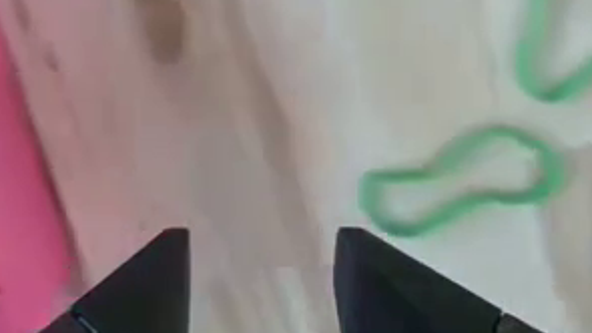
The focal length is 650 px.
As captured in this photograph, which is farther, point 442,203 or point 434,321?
point 442,203

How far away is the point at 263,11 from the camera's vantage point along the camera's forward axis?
0.797ft

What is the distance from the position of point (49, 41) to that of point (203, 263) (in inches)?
4.32

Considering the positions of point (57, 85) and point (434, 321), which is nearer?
point (434, 321)

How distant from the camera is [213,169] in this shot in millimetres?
258

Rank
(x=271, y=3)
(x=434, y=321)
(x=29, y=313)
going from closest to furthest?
1. (x=434, y=321)
2. (x=271, y=3)
3. (x=29, y=313)

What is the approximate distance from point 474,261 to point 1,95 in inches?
7.67

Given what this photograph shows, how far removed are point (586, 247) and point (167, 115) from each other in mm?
168

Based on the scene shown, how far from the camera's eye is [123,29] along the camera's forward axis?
246 millimetres

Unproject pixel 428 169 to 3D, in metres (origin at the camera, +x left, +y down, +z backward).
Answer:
(-0.049, 0.001, -0.255)

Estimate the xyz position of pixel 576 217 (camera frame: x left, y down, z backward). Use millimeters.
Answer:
(-104, 19, -257)

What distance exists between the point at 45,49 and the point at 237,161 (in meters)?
0.089

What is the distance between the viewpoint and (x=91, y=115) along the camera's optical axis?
0.254 meters

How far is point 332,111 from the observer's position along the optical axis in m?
0.251

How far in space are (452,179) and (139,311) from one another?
19.8 cm

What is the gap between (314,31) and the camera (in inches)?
9.61

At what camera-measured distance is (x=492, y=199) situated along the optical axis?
10.11 inches

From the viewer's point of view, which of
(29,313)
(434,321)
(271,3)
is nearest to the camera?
(434,321)

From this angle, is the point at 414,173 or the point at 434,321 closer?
the point at 434,321

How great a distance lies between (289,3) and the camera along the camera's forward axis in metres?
0.242

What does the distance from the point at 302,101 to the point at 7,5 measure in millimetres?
123

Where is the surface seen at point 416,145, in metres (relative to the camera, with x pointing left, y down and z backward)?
(-0.044, -0.008, -0.253)

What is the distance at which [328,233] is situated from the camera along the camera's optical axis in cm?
26.2
